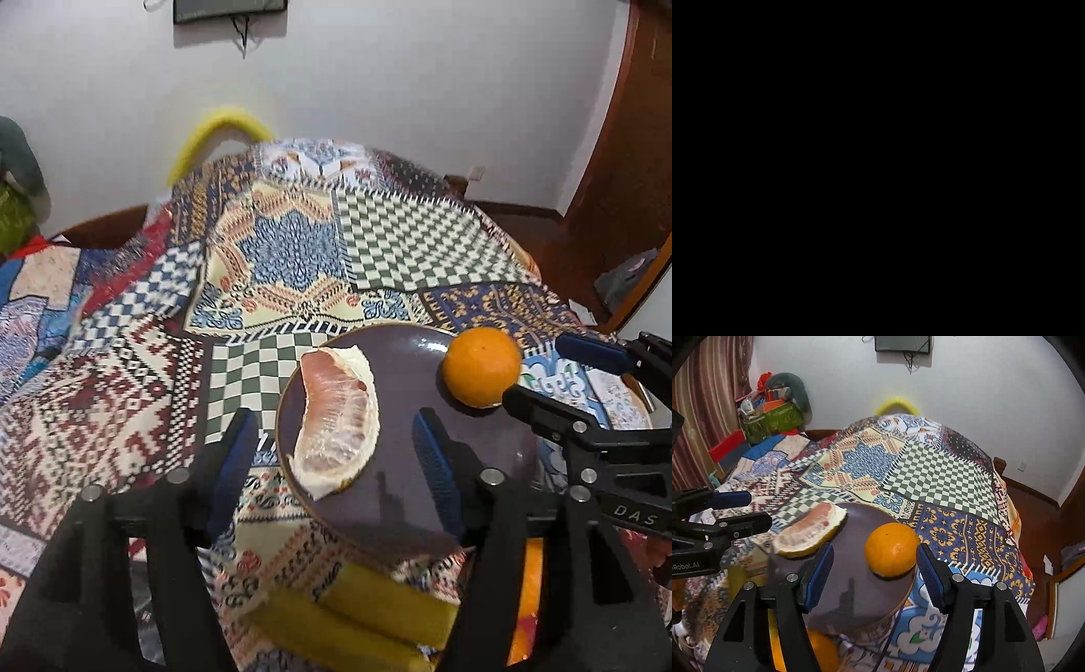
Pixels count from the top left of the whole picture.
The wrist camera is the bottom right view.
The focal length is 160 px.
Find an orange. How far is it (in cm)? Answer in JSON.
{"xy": [891, 549], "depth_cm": 15.7}
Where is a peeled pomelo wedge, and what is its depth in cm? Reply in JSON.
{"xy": [809, 535], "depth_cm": 19.9}
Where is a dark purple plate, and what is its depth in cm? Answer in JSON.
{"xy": [852, 594], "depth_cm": 16.3}
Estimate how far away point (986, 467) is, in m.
0.37
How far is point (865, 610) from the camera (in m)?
0.14
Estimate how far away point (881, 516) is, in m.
0.24
